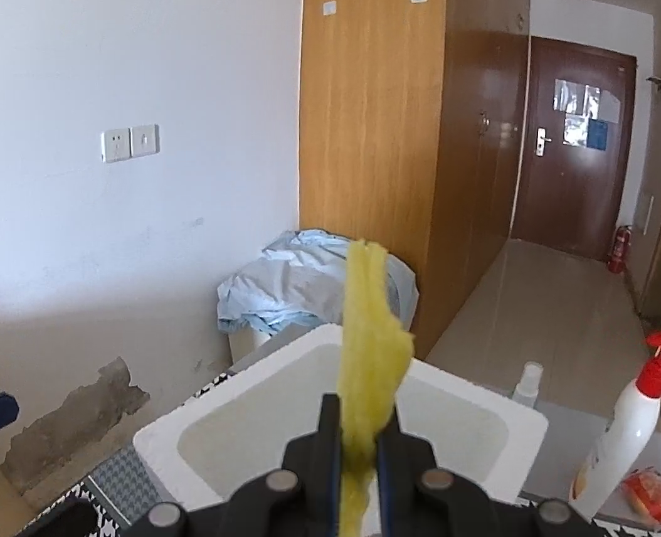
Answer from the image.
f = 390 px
Operator: How far apart, point to point, are pixel (298, 207) and pixel (441, 497)?
A. 1.62 m
B. 3.21 m
Robot: A. 1.62 m
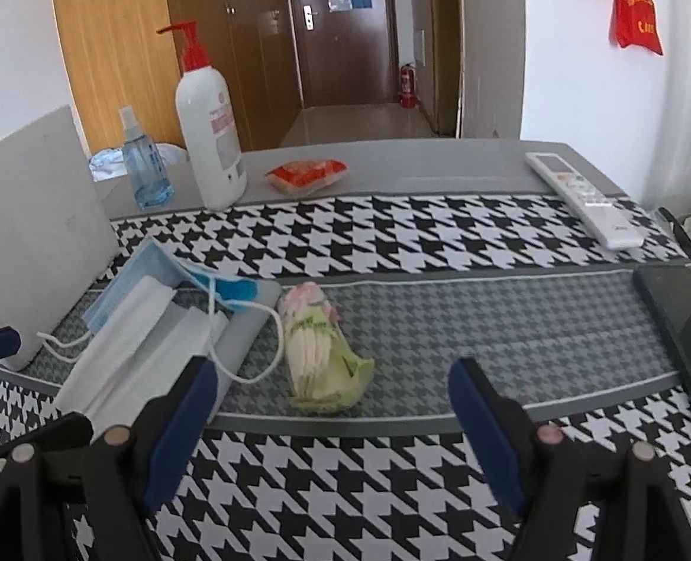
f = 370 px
Operator: How far apart, point to point, are pixel (80, 83) and pixel (564, 104)?
A. 3.62 m
B. 6.60 m
C. 1.99 m
Robot: C. 1.99 m
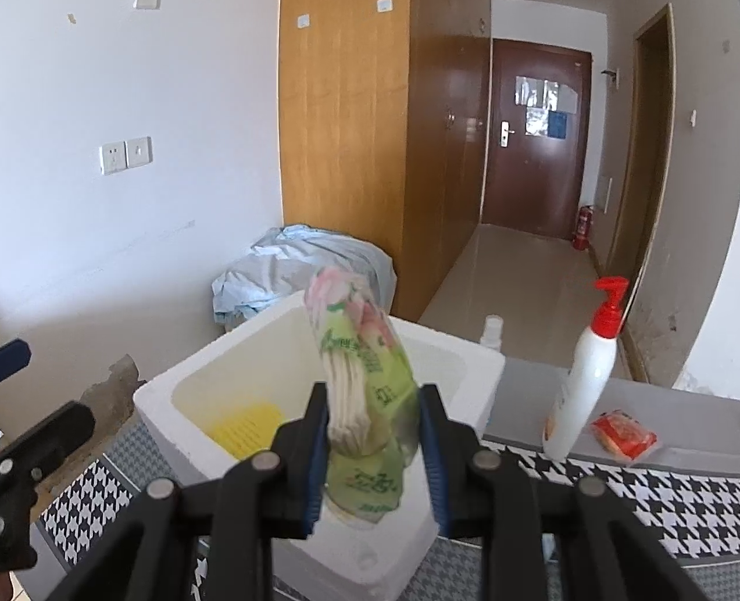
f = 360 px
Operator: How far apart, point to point, are pixel (377, 83) and pixel (453, 344)?
A. 2.36 m
B. 8.43 m
C. 4.46 m
D. 1.25 m
Robot: D. 1.25 m
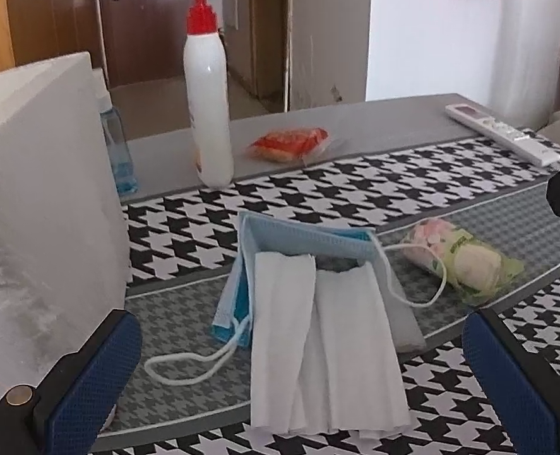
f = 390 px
Operator: How far apart, point to point, are pixel (318, 445) and pixel (165, 399)?
A. 0.09 m
B. 0.05 m
C. 0.02 m
D. 0.17 m
Robot: A. 0.09 m
